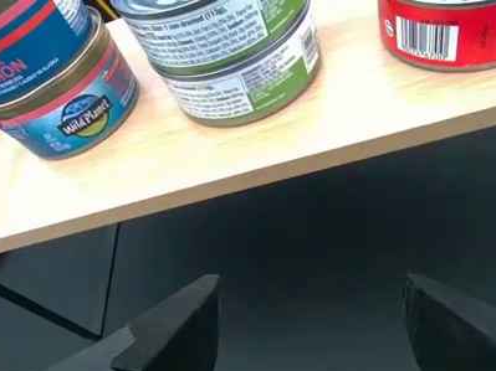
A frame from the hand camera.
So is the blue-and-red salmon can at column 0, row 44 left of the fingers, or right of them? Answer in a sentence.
Compared with the jaws, the blue-and-red salmon can at column 0, row 44 is off to the left.
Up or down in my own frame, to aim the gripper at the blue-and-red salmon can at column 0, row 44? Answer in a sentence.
In the gripper's frame, pointing straight at the blue-and-red salmon can at column 0, row 44 requires the gripper to move up.
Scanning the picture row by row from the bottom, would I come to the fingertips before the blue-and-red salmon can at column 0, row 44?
Yes.
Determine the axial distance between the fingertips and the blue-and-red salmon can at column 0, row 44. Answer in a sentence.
To be level with the blue-and-red salmon can at column 0, row 44, the gripper must still advance 0.101 metres.
